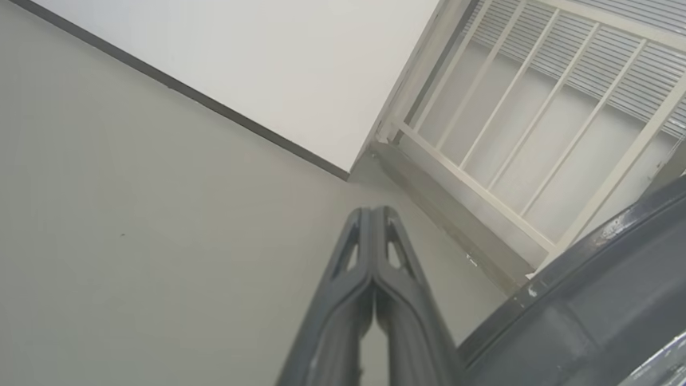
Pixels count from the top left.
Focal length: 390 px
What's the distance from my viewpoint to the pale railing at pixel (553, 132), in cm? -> 118.0
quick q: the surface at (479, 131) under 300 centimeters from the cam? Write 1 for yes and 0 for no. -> 1
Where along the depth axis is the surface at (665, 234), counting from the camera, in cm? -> 18.0
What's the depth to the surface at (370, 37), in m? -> 1.309
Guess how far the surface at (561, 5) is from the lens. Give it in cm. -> 116.6
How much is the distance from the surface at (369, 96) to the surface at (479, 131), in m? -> 0.420
